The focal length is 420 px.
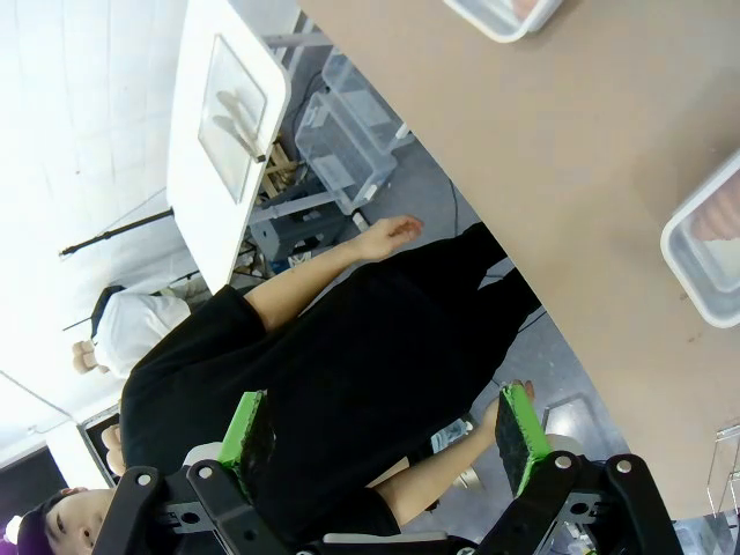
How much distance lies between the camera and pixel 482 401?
2.055 meters

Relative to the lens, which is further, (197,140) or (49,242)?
(49,242)

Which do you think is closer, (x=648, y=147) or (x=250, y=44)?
(x=648, y=147)

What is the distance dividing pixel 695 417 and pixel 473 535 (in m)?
2.852

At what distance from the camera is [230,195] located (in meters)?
1.193

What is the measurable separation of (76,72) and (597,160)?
197.0 cm

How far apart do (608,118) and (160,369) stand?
649 mm

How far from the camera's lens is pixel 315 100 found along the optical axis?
1955mm

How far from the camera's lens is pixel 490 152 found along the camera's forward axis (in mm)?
526

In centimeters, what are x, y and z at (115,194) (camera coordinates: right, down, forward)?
(-150.2, -49.0, 211.9)

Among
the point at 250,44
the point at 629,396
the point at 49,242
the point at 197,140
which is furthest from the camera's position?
the point at 49,242

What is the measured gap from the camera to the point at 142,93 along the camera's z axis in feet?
5.614

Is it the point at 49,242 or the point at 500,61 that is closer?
the point at 500,61

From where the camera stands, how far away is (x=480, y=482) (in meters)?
2.354

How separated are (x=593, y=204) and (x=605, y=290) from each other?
113 mm

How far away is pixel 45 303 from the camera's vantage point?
2.355 meters

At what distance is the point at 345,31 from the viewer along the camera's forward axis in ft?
2.032

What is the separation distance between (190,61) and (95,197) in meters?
1.402

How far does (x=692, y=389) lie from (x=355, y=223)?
1803 mm

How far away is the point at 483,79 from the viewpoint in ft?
1.597

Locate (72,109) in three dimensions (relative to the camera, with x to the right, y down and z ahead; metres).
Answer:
(-1.390, -0.788, 1.488)

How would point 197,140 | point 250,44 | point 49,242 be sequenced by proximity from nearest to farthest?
point 250,44
point 197,140
point 49,242

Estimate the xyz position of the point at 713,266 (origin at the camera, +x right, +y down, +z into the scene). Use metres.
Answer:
(0.380, -0.013, 0.352)
